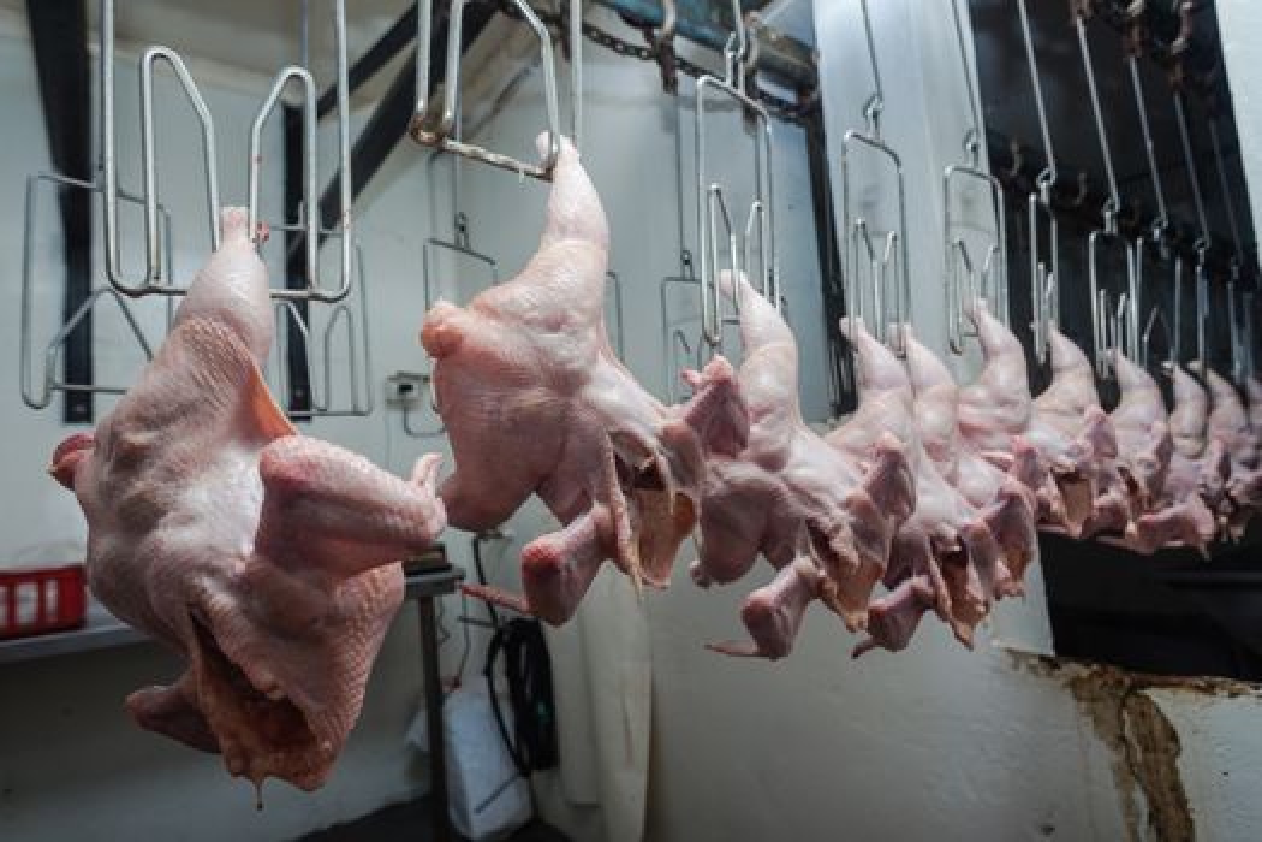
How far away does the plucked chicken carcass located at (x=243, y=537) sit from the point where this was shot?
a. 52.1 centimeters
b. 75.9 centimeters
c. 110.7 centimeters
a.
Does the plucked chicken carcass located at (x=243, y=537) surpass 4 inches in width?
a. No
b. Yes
b.
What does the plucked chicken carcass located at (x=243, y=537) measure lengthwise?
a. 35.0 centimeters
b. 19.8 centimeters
a.
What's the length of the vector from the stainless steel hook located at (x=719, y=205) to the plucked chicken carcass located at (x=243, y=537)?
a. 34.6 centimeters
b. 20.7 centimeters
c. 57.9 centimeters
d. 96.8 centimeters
c.
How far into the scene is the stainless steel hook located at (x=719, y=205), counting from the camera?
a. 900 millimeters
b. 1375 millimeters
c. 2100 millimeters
a.
